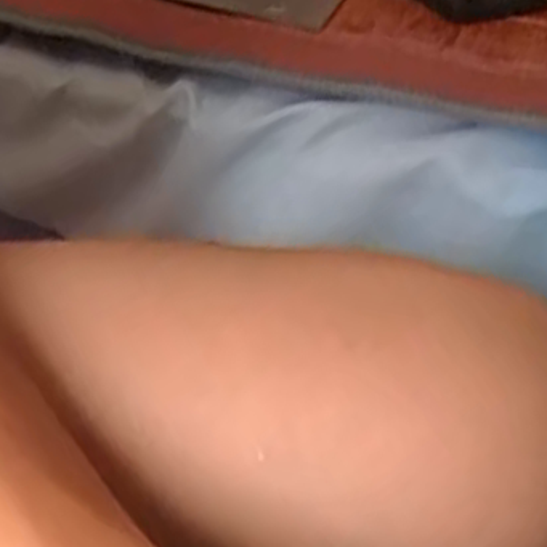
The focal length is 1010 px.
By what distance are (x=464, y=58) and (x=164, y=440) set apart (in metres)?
0.28

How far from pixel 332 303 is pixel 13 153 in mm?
274

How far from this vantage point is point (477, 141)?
442 millimetres

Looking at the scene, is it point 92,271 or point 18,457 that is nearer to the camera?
point 18,457

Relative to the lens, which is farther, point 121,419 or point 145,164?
point 145,164

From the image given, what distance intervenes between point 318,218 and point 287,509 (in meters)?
0.21

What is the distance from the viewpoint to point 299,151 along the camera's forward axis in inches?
18.15

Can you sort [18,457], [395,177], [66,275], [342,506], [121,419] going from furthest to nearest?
[395,177], [66,275], [121,419], [342,506], [18,457]

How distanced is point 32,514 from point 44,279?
0.11m

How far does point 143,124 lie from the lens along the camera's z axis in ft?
1.58

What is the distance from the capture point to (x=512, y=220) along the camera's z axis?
0.44 m

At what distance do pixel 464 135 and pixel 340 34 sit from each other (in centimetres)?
9.5

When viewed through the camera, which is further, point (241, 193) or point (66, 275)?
point (241, 193)

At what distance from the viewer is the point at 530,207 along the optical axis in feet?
1.43

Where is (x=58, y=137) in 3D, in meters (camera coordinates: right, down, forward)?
(-0.104, -0.066, 0.501)

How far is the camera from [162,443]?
28.5 cm

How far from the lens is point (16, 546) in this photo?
223mm

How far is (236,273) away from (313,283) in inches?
1.03

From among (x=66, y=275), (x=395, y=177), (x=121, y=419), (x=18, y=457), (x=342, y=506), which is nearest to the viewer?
(x=18, y=457)

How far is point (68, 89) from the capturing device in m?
0.49

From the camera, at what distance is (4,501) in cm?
22.9

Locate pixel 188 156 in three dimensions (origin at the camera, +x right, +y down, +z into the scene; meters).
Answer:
(-0.039, -0.055, 0.475)

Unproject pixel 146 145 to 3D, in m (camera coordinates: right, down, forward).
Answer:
(-0.060, -0.061, 0.486)
